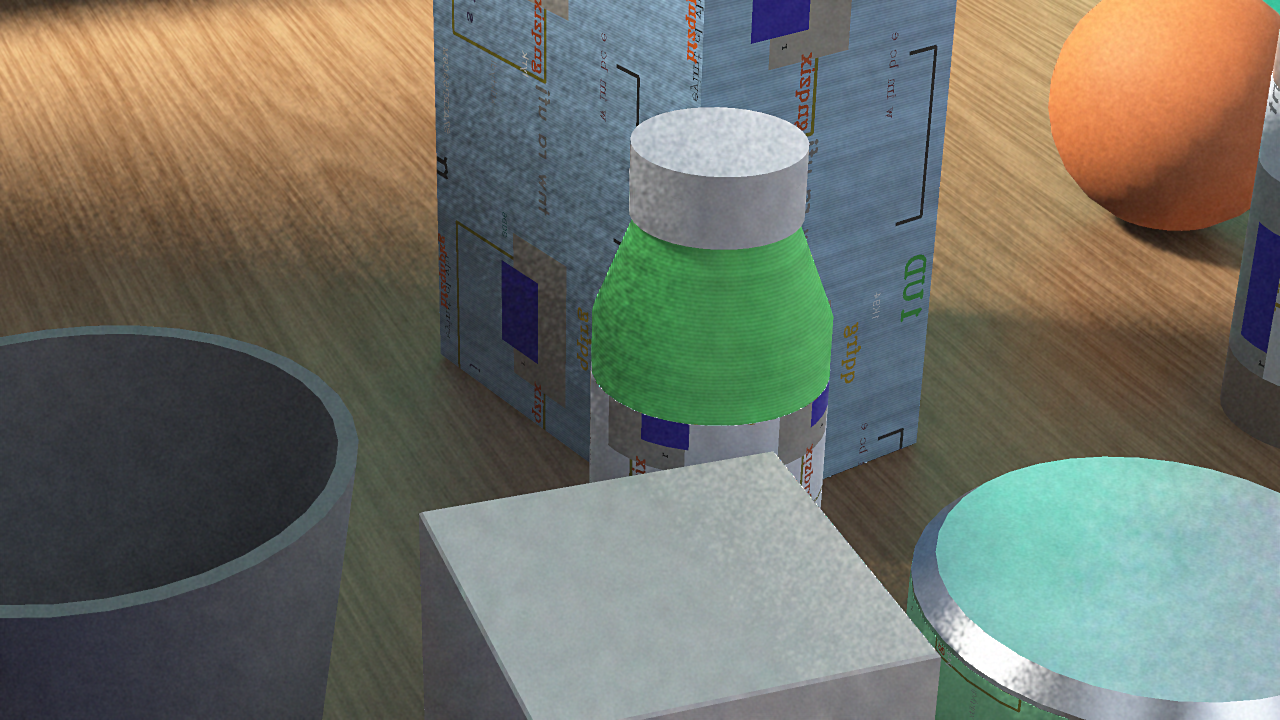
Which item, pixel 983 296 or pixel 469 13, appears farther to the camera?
pixel 983 296

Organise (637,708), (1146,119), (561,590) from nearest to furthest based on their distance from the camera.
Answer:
(637,708)
(561,590)
(1146,119)

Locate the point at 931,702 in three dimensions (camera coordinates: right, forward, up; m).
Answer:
(0.043, 0.336, -0.050)

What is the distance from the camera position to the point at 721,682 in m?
0.33

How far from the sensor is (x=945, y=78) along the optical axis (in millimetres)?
465

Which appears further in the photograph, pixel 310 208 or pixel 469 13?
pixel 310 208

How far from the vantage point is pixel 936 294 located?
1.879 feet

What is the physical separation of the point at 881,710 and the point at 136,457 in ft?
0.43

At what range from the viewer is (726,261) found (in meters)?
0.38

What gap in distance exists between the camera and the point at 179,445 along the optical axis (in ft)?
1.23

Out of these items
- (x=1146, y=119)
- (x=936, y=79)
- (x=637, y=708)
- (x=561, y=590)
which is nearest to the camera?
(x=637, y=708)

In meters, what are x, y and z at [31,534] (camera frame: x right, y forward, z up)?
(-0.100, 0.377, -0.029)

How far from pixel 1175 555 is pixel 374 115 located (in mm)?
330

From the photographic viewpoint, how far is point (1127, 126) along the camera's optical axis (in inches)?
22.57

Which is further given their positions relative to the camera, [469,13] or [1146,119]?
[1146,119]

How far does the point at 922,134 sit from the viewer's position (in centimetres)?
46.7

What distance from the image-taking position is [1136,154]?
0.57 meters

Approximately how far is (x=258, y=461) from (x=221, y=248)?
0.23m

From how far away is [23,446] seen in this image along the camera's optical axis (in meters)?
0.37

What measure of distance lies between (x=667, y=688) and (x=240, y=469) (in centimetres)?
8.9

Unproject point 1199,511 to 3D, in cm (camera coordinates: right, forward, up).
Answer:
(10.2, 41.9, -2.8)

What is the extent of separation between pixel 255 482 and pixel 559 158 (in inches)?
5.01

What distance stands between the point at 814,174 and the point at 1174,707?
136 mm
